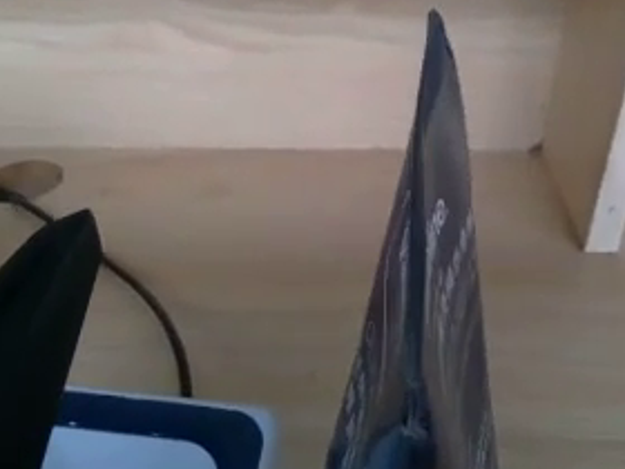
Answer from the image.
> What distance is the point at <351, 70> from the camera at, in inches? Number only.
17.2
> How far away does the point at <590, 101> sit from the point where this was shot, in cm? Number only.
36.6
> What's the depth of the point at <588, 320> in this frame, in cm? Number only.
34.1
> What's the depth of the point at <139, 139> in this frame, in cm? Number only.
47.2
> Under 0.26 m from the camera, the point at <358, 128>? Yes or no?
No
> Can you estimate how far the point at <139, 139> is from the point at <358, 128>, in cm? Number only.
14.0
